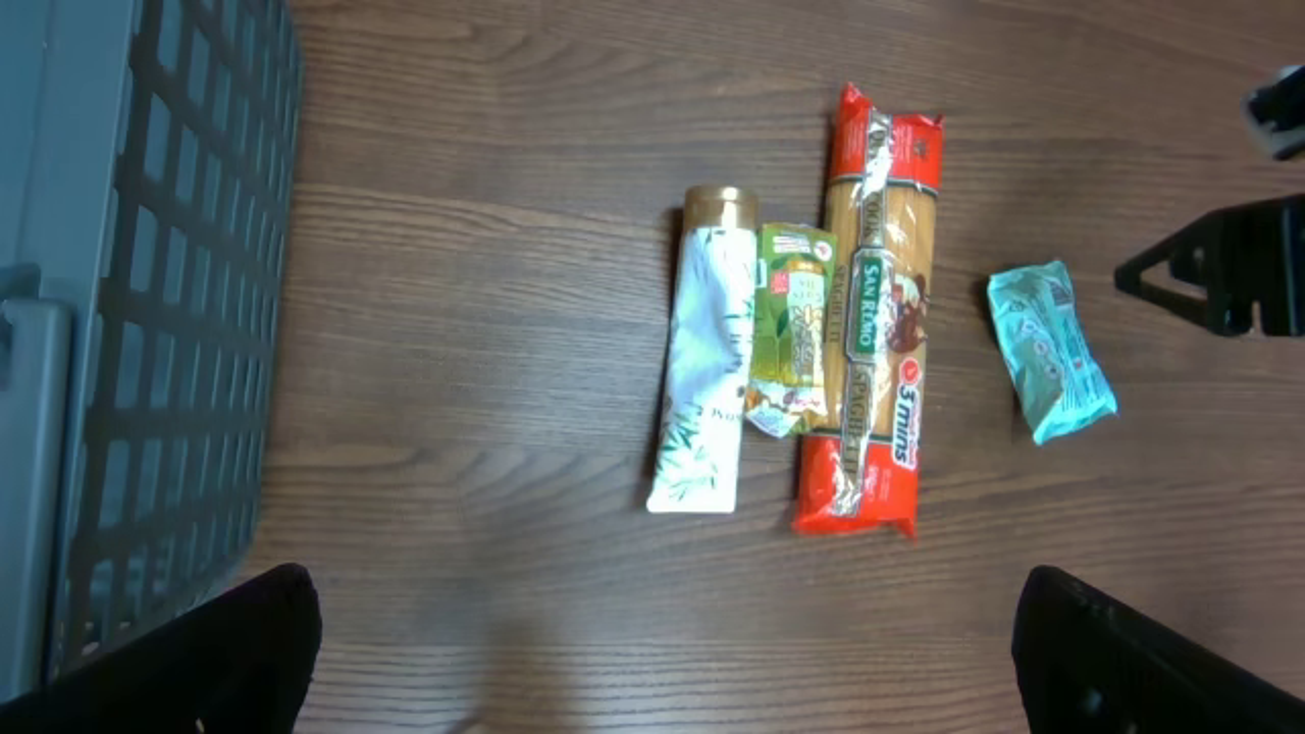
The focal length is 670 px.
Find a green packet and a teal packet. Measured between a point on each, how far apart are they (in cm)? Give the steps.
Green packet: at (786, 406), depth: about 42.8 cm
Teal packet: at (1067, 398), depth: about 47.0 cm
Difference across the image: about 21.0 cm
Depth difference = 47.0 - 42.8 = 4.2 cm
Straight-line distance = sqrt(difference across the image^2 + depth difference^2) = sqrt(21.0^2 + 4.2^2) = 21.4 cm
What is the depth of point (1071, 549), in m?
0.512
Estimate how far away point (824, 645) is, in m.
0.465
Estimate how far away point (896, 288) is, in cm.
45.2
